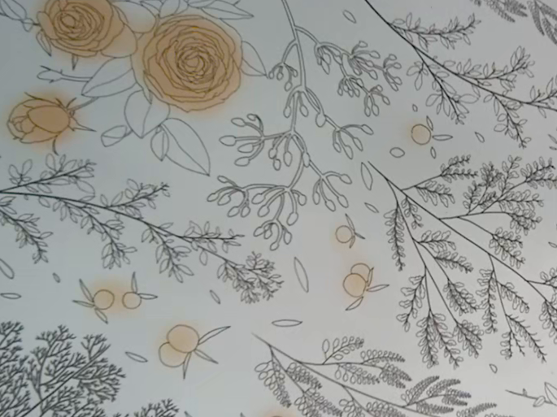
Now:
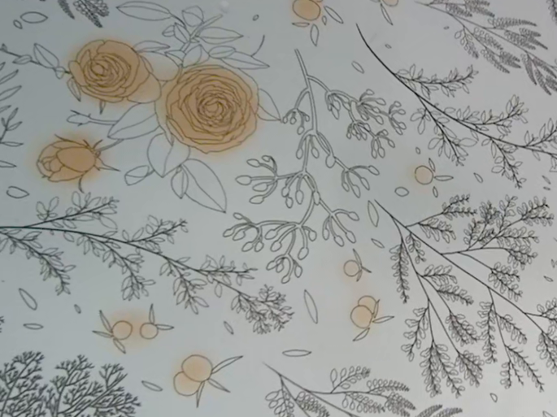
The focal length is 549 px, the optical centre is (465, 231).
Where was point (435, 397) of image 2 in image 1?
[432, 368]
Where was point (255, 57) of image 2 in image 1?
[238, 6]
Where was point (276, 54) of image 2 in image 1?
[260, 2]
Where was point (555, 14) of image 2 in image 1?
out of view
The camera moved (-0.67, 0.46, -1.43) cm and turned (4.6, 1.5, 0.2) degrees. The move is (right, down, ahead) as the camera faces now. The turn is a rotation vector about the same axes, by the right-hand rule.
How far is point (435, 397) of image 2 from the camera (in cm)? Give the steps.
Same point in image 1: (432, 368)
Lens distortion: small, but non-square pixels can throw off triangulation
Estimated depth ≈ 23.9 cm
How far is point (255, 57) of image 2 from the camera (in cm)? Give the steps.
Same point in image 1: (238, 6)
Lens distortion: small, but non-square pixels can throw off triangulation
Estimated depth ≈ 24.9 cm
